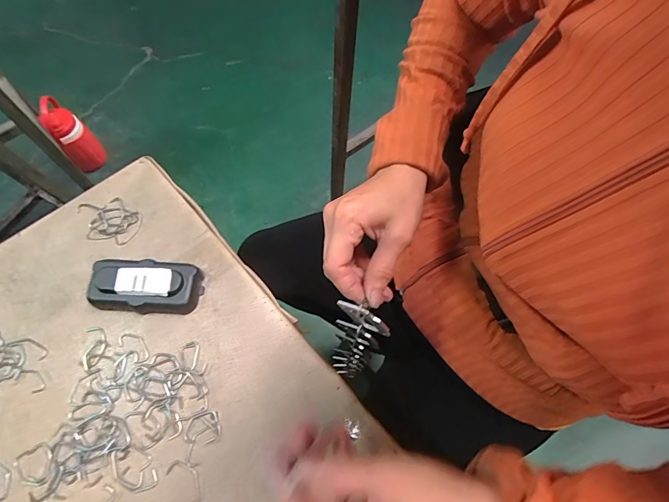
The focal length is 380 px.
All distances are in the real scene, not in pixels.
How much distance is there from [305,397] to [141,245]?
23.7 centimetres

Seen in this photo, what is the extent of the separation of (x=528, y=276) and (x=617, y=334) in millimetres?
52

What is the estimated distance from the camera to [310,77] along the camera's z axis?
1.708 meters

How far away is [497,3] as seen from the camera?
29.5cm

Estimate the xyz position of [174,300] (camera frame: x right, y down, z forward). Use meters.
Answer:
(-0.156, 0.048, 0.367)

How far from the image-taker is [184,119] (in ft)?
4.852

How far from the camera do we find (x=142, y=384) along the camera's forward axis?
353 millimetres

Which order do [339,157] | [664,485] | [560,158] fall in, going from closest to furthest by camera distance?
[560,158] → [664,485] → [339,157]

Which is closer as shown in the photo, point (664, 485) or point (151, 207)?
point (664, 485)

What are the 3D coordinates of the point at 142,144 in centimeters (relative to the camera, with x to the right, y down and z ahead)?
(-69.8, -38.7, 137.3)

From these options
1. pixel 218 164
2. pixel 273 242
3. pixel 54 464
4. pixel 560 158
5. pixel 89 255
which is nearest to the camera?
pixel 560 158

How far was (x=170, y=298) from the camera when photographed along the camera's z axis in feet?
1.200

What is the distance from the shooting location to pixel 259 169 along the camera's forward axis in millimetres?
1462

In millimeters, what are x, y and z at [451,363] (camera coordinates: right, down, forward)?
(118, 114, 383)

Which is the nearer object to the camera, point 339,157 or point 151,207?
point 151,207

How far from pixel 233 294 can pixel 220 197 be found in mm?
1043

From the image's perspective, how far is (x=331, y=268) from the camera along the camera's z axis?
0.276m

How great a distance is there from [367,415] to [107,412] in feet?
0.776

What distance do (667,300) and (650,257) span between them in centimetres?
2.2

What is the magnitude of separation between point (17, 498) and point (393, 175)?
41.0cm

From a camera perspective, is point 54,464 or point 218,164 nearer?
point 54,464

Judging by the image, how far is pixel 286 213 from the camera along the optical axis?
134.8 centimetres

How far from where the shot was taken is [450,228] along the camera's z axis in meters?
0.364
